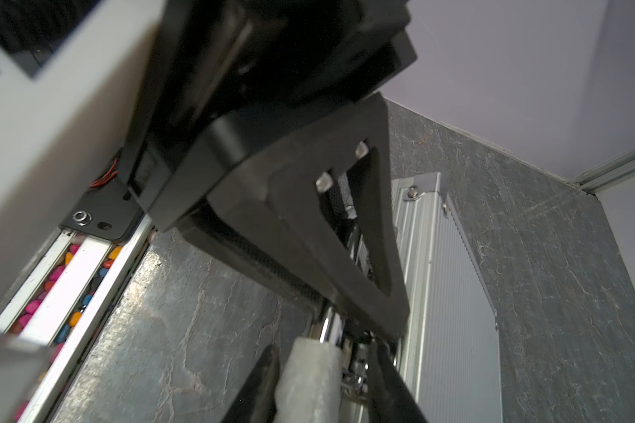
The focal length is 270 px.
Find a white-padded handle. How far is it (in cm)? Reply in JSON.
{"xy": [306, 391], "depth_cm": 7.3}
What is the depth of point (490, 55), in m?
0.434
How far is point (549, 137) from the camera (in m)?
0.517
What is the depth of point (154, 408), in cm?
20.3
